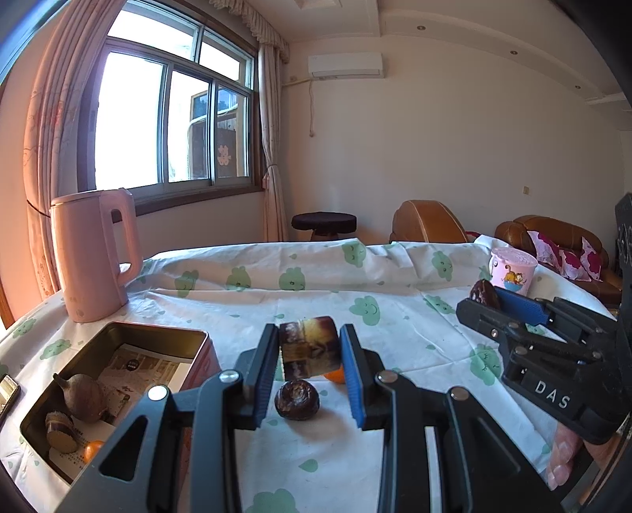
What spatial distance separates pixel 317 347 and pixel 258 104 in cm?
253.5

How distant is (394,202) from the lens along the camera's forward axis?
2.323 m

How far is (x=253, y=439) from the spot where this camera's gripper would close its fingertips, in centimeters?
11.0

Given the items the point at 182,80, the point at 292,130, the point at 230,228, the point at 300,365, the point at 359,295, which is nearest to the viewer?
the point at 300,365

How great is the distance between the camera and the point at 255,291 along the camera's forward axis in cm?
37.6

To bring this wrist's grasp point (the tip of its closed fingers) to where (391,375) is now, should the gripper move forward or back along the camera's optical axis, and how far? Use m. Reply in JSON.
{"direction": "back", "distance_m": 0.053}

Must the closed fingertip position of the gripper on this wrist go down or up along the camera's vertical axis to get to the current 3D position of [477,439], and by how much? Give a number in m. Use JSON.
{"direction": "down", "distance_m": 0.017}

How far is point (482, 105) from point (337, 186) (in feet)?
6.422

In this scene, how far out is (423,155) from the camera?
2.057 m

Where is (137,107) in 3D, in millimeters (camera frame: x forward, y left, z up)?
(888, 995, 947)

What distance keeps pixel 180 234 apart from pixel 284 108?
6.168 ft

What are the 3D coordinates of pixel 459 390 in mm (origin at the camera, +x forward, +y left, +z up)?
(64, -52, -42)

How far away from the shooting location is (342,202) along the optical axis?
247.1 centimetres

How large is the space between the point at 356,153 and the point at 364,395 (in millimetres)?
2551

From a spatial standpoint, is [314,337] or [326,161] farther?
[326,161]

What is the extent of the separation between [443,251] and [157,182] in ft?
4.821

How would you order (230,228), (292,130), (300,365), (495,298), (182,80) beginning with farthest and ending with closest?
1. (292,130)
2. (230,228)
3. (182,80)
4. (495,298)
5. (300,365)

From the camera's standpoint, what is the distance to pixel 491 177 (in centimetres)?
188.5

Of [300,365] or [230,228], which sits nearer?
[300,365]

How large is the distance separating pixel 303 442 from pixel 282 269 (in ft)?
0.950

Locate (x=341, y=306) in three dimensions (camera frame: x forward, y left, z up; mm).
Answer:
(349, -47, -54)

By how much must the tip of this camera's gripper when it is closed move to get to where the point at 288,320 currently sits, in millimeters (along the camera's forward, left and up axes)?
(193, 28, -33)

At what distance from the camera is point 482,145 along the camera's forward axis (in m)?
1.797

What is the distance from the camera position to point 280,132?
7.521 feet

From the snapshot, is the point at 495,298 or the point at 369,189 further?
the point at 369,189

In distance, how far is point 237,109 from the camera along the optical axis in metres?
1.867

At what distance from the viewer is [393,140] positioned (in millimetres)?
2096
